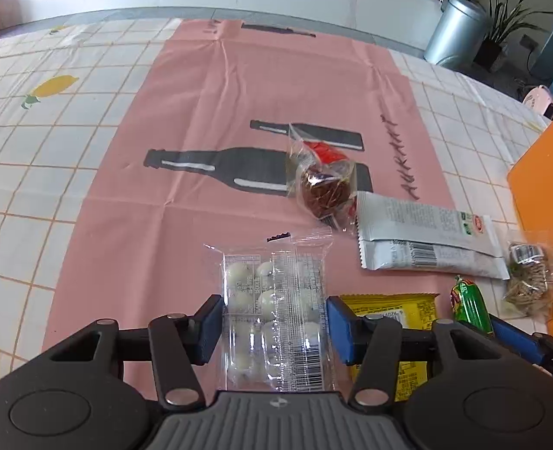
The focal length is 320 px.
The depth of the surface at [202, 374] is 0.15 m.
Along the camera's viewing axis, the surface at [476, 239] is 0.23 m out.
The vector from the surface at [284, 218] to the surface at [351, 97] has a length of 0.18 m.
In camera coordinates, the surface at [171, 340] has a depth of 0.08 m.
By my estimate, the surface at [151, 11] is 1.23 m from the camera.
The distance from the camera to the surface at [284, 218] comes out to 0.22 m.
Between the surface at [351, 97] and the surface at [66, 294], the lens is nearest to the surface at [66, 294].
